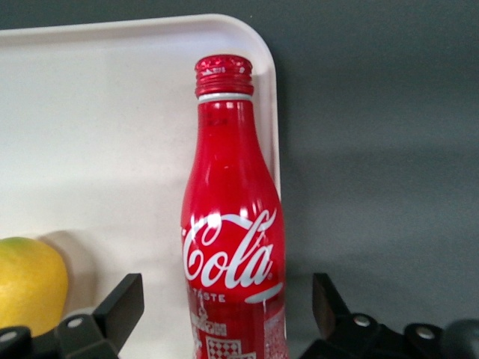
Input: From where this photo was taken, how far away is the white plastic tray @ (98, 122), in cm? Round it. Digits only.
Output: 18
